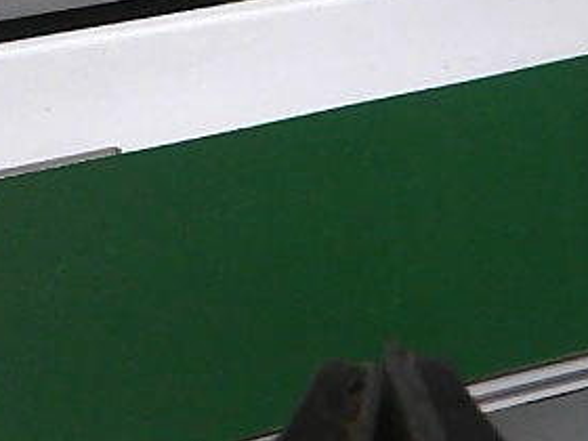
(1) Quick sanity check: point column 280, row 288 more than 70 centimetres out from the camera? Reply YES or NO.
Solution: NO
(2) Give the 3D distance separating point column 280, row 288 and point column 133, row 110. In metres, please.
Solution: 0.213 metres
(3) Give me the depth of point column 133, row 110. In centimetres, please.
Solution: 56.6 centimetres
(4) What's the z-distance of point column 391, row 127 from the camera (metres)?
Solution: 0.439 metres
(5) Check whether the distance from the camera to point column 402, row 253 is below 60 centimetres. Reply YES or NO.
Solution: YES
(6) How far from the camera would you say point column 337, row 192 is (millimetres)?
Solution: 418 millimetres
